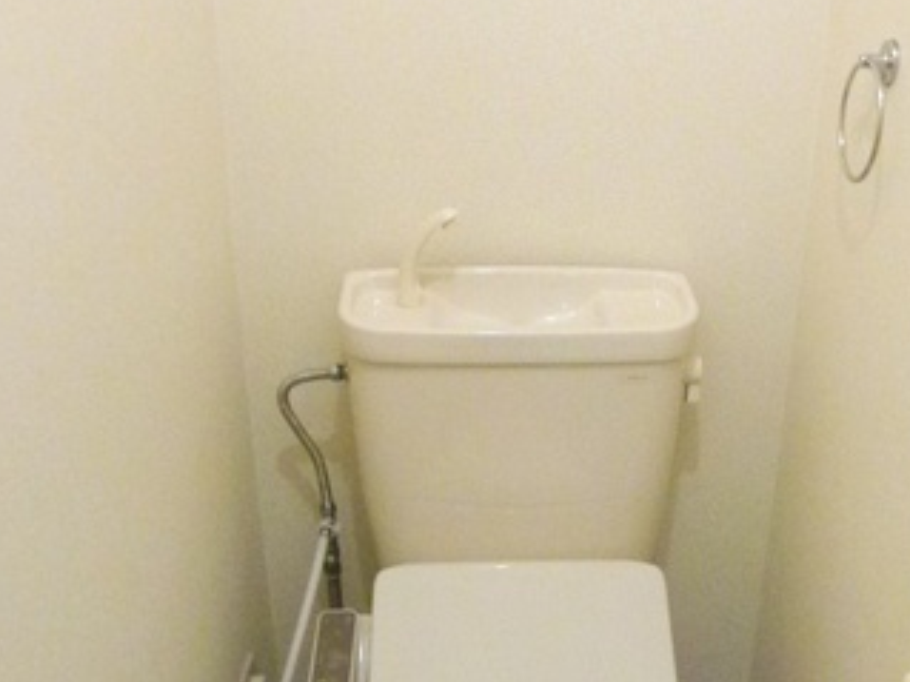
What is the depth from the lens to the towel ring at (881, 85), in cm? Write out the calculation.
Opposite edges: (886, 39), (850, 185)
Actual span across the line of sight: about 16.4 cm
Span in pixels = sqrt((886 - 850)^2 + (185 - 39)^2) = 150 px
Focal length: about 1040 px
Distance = focal length * actual span / span in pixels = 1040 * 16.4 / 150 = 113.7 cm
